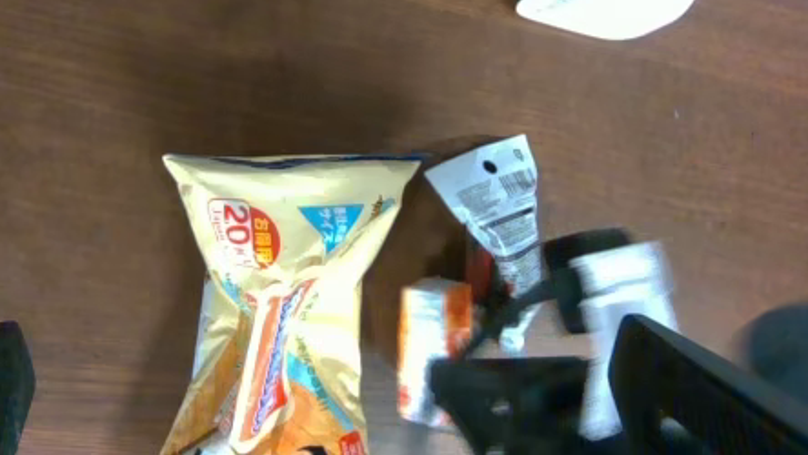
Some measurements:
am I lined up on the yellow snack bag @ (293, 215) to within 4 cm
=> No.
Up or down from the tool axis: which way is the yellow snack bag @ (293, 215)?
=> Down.
